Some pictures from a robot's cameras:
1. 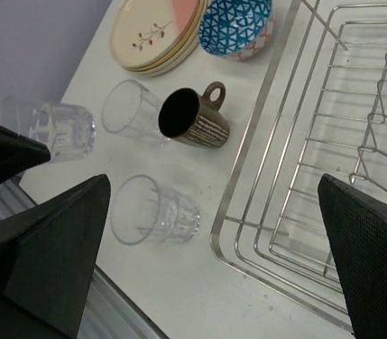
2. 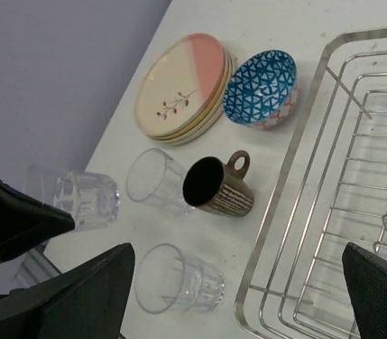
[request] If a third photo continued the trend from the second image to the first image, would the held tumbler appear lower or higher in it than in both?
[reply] higher
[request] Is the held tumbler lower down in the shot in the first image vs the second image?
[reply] no
